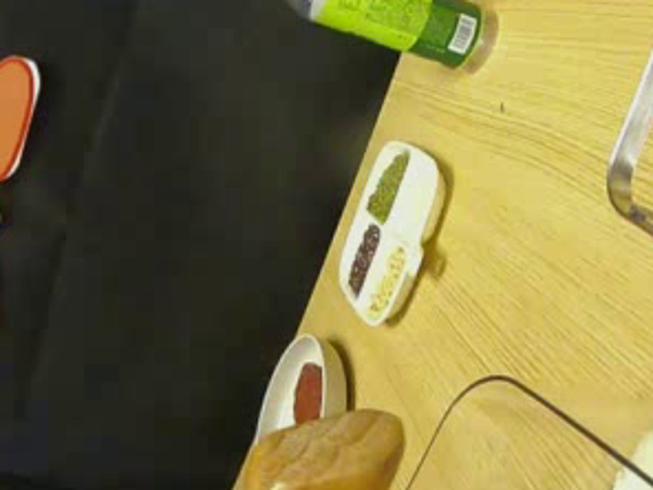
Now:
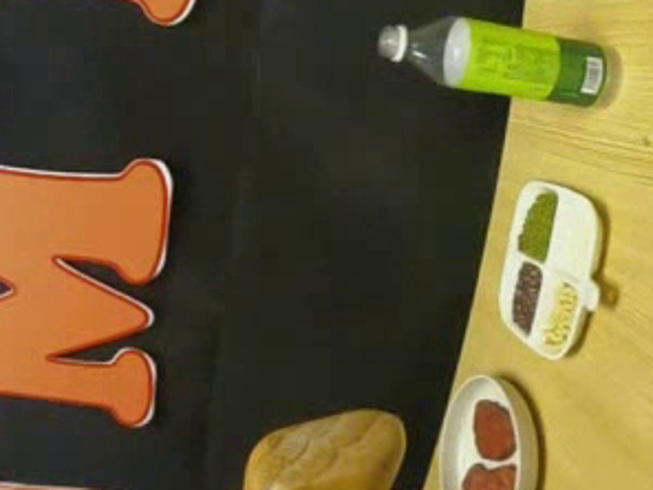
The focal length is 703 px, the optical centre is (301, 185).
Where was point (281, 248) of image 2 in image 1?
[132, 171]
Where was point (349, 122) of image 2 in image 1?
[229, 54]
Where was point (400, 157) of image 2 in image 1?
[273, 99]
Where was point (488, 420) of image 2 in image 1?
[306, 384]
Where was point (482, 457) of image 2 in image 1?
[289, 418]
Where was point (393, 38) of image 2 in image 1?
out of view
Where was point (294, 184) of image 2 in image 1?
[157, 108]
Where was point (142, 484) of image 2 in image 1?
out of view
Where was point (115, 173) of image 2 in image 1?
out of view
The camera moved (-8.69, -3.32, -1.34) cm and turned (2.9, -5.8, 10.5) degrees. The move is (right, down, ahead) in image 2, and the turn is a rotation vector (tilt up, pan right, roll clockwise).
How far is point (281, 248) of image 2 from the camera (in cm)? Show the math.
In image 1: (132, 171)
Lens distortion: too large to triangulate
Estimated depth ≈ 82.3 cm
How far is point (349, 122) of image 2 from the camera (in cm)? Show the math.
In image 1: (229, 54)
Lens distortion: too large to triangulate
Estimated depth ≈ 80.0 cm
